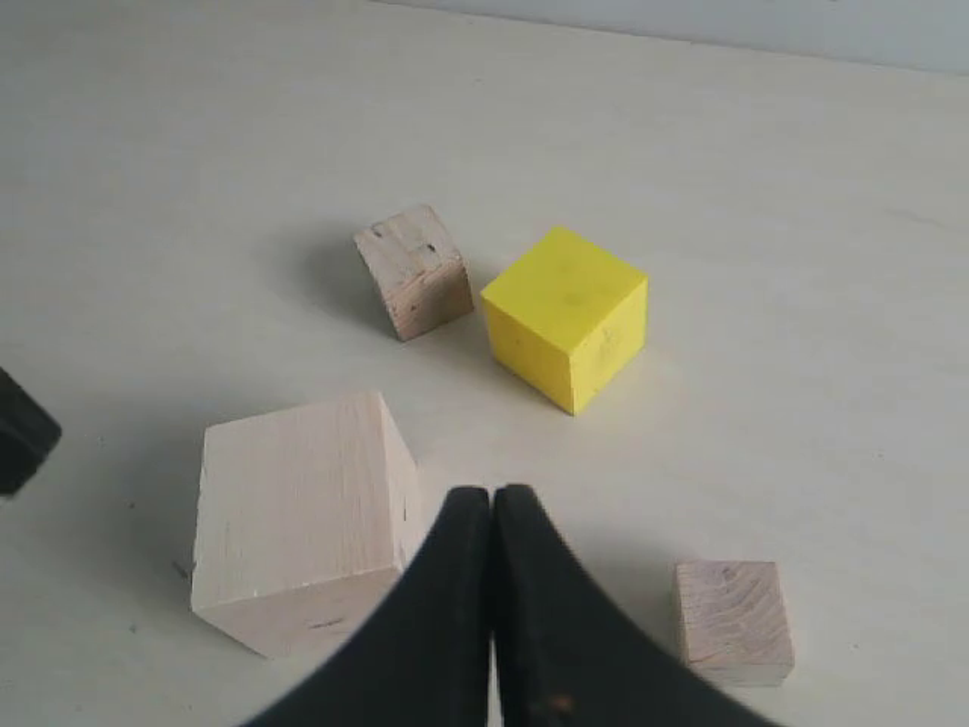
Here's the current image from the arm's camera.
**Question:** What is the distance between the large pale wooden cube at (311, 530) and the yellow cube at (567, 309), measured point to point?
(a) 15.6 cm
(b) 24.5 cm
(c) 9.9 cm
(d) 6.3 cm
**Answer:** a

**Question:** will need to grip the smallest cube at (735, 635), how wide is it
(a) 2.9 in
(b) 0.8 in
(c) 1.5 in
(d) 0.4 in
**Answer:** c

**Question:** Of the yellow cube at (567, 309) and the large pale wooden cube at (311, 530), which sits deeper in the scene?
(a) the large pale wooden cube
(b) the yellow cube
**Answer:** b

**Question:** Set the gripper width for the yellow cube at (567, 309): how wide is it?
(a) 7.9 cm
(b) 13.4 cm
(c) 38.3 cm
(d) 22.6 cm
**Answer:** a

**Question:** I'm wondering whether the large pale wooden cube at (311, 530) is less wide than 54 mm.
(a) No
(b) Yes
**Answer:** a

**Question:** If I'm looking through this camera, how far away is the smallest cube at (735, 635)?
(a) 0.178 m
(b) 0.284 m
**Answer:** b

